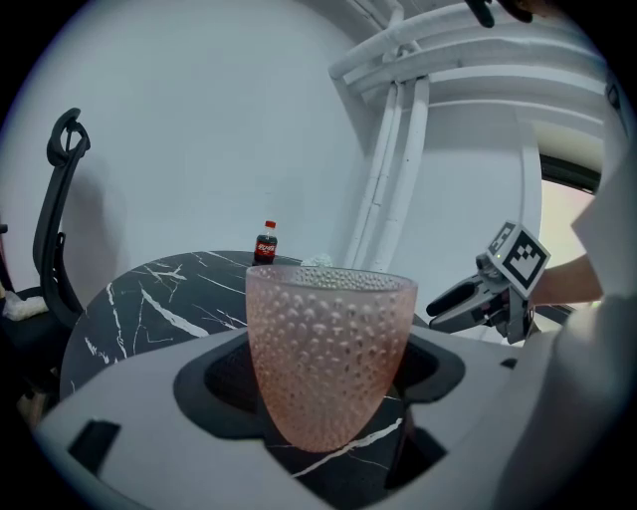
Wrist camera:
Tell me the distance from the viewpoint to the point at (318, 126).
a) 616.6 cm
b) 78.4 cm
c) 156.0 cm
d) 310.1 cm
b
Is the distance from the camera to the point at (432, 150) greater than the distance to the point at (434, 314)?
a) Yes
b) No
a
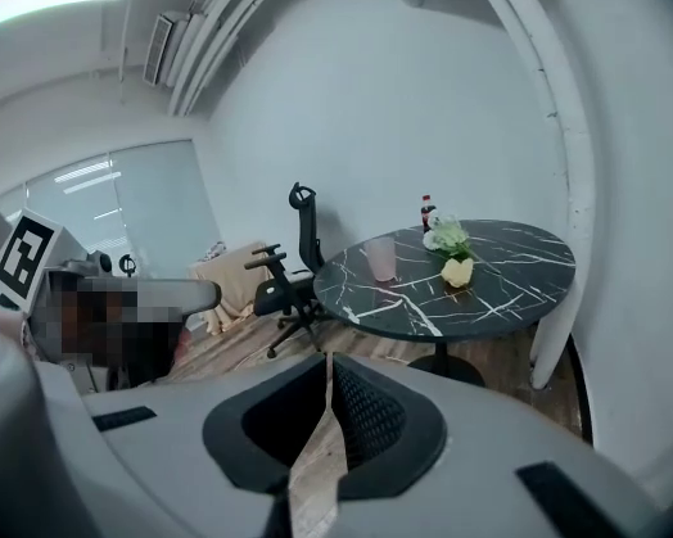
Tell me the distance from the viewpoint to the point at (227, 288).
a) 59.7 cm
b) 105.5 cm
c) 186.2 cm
c
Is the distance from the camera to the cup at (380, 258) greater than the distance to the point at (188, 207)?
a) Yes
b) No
b
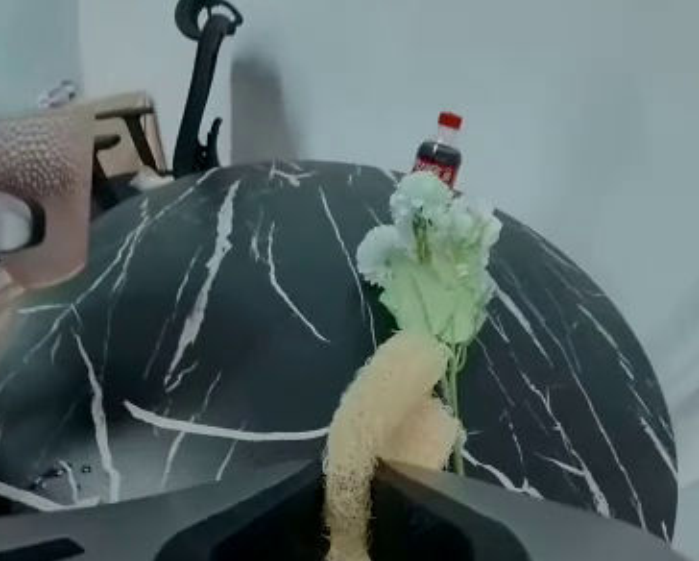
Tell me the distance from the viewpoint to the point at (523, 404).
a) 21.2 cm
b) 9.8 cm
a
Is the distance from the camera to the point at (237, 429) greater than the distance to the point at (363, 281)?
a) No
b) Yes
a
